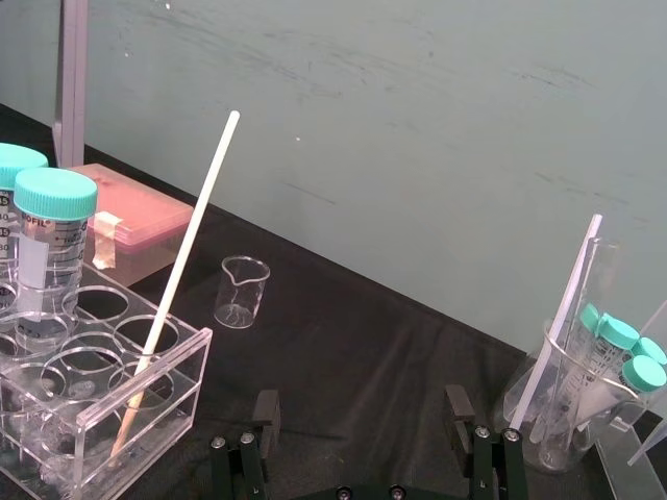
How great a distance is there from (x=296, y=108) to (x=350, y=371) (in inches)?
21.71

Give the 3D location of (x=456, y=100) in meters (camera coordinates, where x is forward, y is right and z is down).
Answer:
(0.660, 0.193, -0.252)

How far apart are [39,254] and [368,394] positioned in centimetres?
24.0

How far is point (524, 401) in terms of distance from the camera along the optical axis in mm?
310

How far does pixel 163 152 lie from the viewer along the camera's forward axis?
871mm

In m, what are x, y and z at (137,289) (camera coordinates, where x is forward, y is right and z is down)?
(0.346, -0.170, 0.028)

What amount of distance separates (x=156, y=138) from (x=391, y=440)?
31.73 inches

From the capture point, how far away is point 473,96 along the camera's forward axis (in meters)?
0.650

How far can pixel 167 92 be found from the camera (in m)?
0.821

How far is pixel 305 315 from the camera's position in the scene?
392 millimetres

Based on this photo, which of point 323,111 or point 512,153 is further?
point 323,111

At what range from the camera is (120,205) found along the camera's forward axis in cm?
34.7

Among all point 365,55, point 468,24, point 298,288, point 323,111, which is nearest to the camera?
point 298,288

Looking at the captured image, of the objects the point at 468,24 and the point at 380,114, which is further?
the point at 380,114

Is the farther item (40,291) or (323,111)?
(323,111)

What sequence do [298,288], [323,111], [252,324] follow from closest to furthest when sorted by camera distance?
[252,324] → [298,288] → [323,111]

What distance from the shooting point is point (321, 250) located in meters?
0.826

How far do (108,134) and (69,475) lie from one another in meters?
0.894

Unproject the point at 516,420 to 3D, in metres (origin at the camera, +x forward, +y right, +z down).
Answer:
(0.317, 0.139, 0.128)

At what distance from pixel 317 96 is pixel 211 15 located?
0.250 meters

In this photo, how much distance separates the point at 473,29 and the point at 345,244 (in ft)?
1.370

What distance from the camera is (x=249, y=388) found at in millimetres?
293

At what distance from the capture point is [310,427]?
28.0cm
